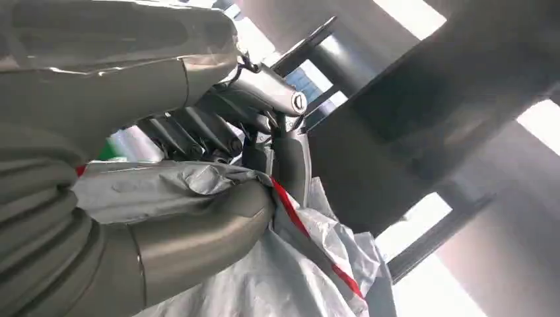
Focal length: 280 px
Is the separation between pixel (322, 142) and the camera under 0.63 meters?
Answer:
Yes
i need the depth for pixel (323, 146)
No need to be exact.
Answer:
36 centimeters or so.
